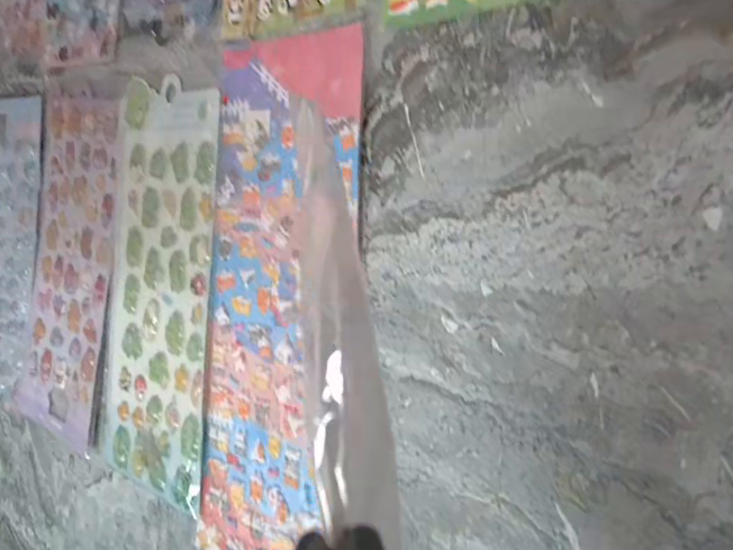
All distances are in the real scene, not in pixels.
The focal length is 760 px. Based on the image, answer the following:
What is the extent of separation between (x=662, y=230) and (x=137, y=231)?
292 mm

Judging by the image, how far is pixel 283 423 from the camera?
13.29 inches

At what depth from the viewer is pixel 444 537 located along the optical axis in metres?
0.283

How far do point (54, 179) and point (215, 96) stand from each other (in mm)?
180

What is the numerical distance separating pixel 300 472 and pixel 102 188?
214 mm

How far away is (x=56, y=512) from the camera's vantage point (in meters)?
0.488

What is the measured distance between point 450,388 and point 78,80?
325mm

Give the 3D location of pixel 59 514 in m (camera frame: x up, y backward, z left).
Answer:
(-0.132, -0.485, 0.189)

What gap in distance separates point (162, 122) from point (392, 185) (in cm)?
16.9

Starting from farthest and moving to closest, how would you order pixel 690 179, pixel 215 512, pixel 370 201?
1. pixel 215 512
2. pixel 370 201
3. pixel 690 179

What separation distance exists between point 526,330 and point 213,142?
188 mm

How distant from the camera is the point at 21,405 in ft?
1.696

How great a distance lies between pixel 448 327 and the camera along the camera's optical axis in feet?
0.912

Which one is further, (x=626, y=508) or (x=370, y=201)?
(x=370, y=201)

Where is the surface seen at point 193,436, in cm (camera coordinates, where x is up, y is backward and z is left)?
(-6.9, -37.9, 8.5)

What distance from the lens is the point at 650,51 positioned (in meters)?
0.222

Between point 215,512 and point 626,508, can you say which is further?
point 215,512

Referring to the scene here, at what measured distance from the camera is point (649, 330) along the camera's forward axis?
0.229 m

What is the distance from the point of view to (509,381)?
262mm

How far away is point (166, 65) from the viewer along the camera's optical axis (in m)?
0.403

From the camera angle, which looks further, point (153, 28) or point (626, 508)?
point (153, 28)

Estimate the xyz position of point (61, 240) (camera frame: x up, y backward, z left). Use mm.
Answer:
(24, -484, 198)

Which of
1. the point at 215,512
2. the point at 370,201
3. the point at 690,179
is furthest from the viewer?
the point at 215,512
